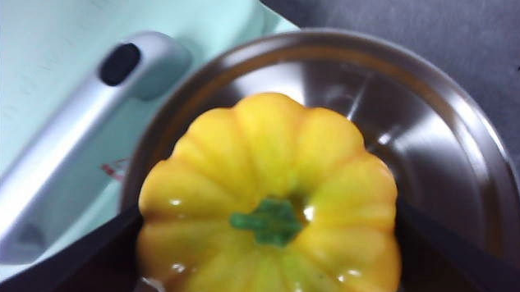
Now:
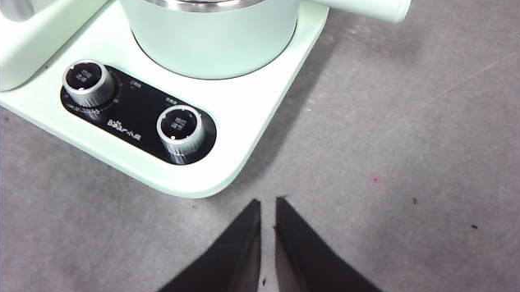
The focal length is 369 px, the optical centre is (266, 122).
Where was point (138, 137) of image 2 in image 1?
out of view
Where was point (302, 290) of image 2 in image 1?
on the gripper
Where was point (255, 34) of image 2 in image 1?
out of view
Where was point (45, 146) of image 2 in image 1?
out of view
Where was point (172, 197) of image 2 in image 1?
out of view
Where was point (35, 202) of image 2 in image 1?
out of view
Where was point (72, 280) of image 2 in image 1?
out of view
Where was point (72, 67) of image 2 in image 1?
out of view
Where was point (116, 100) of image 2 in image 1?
out of view
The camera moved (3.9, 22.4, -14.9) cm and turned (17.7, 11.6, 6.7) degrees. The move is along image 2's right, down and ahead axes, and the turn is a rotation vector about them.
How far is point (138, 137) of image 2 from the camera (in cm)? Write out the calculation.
In image 1: out of view, so can't triangulate
Estimated depth: about 28.5 cm
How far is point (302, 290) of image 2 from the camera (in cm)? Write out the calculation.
In image 1: it moves with the camera, so can't triangulate
Estimated depth: about 7.5 cm
